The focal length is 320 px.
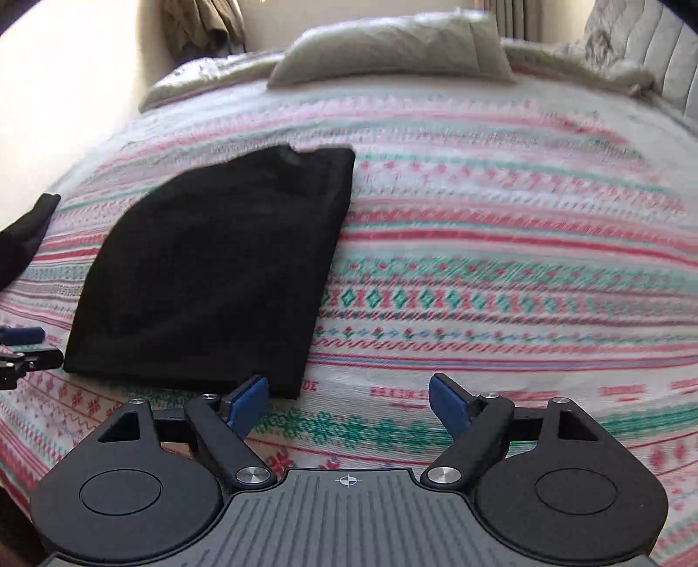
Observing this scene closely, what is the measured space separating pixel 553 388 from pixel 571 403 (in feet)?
0.282

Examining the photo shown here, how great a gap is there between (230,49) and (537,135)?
2347mm

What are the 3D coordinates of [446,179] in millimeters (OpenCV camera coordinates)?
(98, -128, 306)

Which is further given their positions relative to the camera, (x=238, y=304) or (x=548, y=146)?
(x=548, y=146)

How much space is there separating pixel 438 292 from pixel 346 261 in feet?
0.236

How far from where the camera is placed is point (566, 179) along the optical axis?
297 millimetres

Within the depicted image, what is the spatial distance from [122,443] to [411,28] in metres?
0.972

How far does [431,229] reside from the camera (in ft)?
0.827

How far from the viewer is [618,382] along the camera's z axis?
5.70 inches

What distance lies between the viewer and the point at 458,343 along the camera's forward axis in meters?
0.182

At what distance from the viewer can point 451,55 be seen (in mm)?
606

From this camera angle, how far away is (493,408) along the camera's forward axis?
8.7cm

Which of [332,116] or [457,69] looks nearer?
[332,116]

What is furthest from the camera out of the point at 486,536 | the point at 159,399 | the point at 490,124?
the point at 490,124

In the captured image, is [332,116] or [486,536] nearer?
[486,536]

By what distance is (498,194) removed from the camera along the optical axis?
0.925 feet

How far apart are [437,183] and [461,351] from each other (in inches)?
7.64

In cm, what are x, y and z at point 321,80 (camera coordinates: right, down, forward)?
(-7.7, -58.4, 70.0)

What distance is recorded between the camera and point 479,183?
0.297 meters

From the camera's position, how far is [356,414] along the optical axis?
0.538 ft

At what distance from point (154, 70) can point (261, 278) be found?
2.467m

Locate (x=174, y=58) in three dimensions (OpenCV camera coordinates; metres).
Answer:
(-1.269, -1.771, 1.575)

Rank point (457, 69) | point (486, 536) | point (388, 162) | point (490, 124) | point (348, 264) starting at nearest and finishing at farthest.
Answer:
point (486, 536) < point (348, 264) < point (388, 162) < point (490, 124) < point (457, 69)
